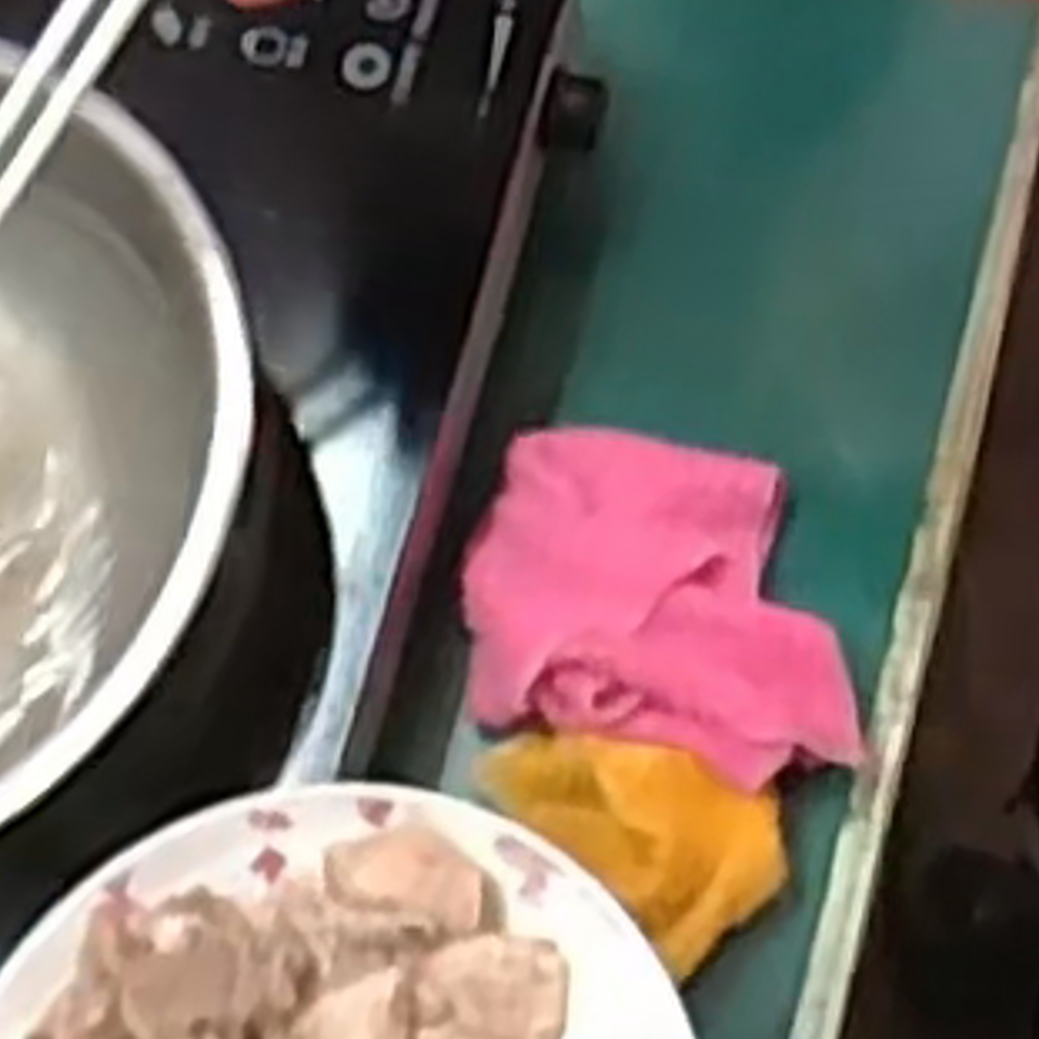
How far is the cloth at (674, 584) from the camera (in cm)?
61.4
